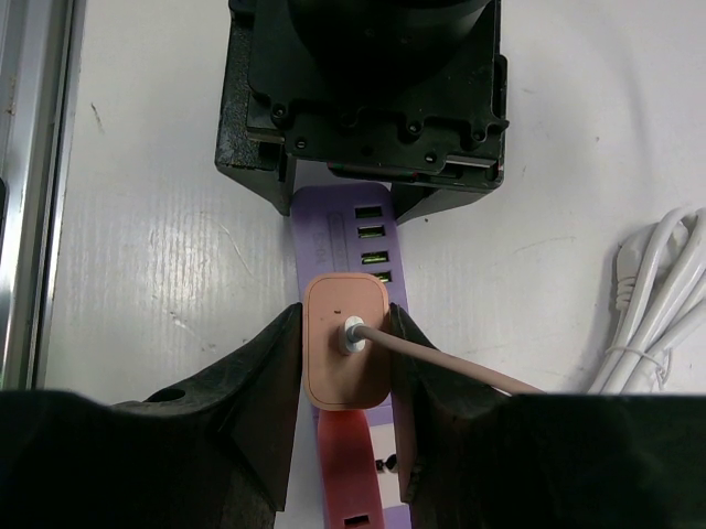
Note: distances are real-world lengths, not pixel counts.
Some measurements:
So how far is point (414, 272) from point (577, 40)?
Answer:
About 7.6 inches, straight-line.
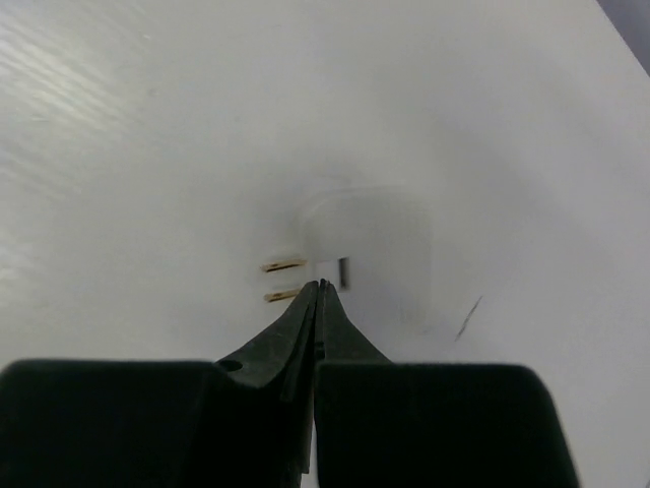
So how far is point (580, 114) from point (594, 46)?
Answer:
About 1.3 inches, straight-line.
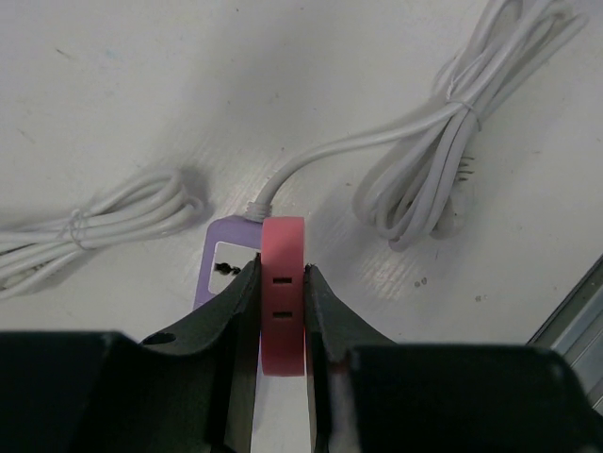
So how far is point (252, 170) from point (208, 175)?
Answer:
About 1.2 inches, straight-line.
